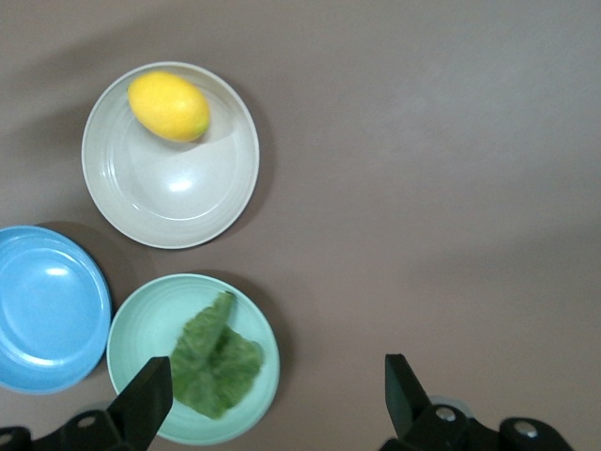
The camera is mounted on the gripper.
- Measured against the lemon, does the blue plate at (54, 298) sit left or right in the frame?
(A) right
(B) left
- (B)
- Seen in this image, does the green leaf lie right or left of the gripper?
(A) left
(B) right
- (A)
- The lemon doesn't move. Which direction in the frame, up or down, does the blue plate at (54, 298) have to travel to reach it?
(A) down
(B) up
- (B)
